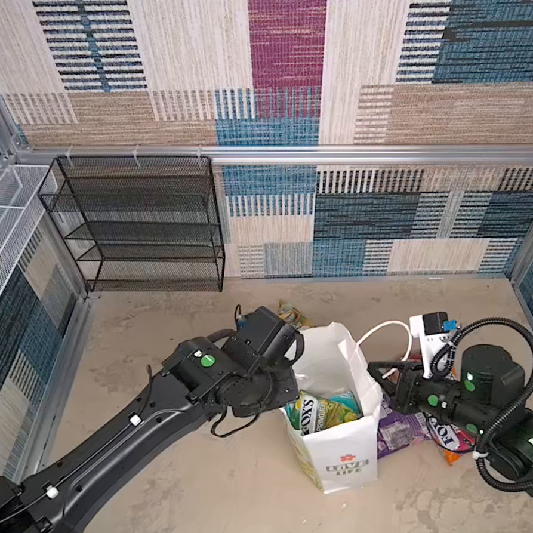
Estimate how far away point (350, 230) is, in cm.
117.9
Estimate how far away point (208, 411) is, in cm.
49.5
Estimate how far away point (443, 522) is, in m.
0.84
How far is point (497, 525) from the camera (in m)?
0.84
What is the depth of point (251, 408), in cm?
65.7
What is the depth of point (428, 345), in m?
0.65
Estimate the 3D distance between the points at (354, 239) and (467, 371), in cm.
70.6
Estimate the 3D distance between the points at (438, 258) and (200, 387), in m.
0.97
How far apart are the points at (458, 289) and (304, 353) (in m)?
0.80
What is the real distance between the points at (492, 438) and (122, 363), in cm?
81.9
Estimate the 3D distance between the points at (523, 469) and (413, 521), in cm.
37.6
